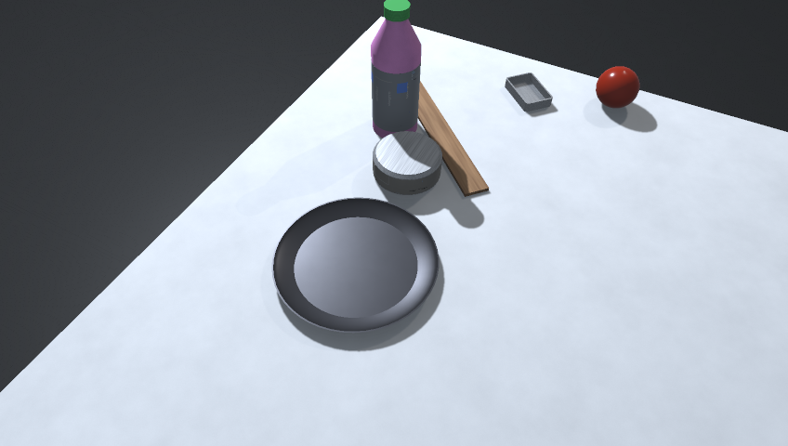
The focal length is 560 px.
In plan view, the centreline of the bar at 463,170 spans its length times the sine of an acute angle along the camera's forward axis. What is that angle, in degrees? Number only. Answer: 70
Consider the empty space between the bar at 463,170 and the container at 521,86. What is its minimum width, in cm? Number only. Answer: 11.5
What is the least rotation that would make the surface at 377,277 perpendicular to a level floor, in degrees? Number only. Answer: 90
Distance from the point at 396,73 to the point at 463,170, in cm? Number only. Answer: 14.4
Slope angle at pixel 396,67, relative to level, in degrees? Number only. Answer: 90
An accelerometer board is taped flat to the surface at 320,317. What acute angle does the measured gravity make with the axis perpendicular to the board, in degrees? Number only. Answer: 22
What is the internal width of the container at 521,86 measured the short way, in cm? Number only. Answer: 3.9
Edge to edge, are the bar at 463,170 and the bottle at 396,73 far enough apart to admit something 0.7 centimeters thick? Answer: No
